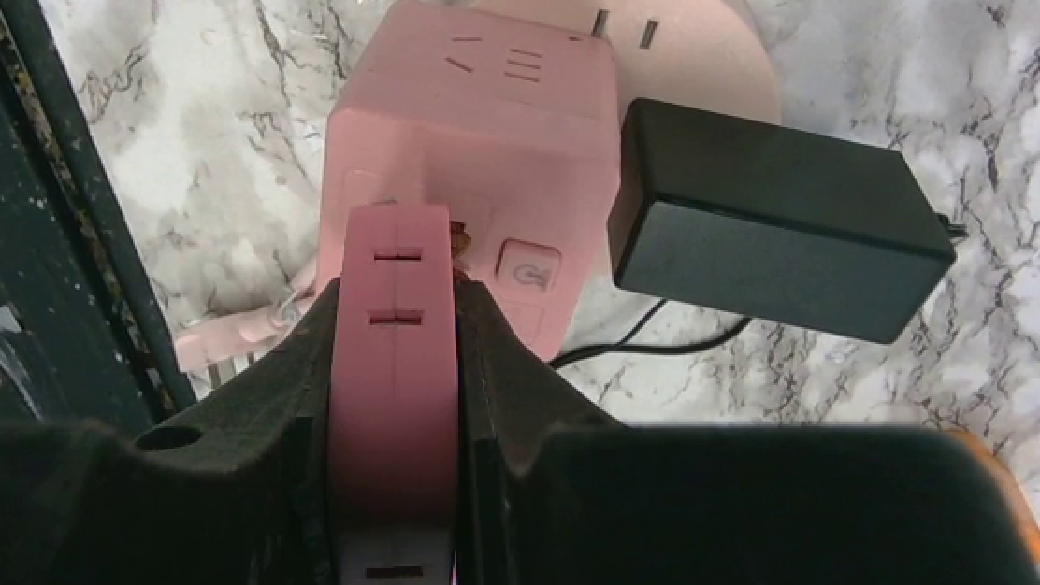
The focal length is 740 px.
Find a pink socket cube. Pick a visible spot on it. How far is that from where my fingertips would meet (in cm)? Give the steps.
Where the fingertips would meet: at (418, 294), depth ≈ 14.9 cm
Pink socket cube: at (472, 113), depth ≈ 14.5 cm
Ahead = object depth - fingertip depth = 14.5 - 14.9 = -0.4 cm
Right of the fingertips ≈ 1.1 cm
Down from the fingertips ≈ -3.6 cm
Distance = √(ahead² + right² + down²) = √((-0.4)² + 1.1² + (-3.6)²) = 3.8 cm
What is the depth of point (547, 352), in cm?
17.1
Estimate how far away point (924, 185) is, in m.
0.228
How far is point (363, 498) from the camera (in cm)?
9.0
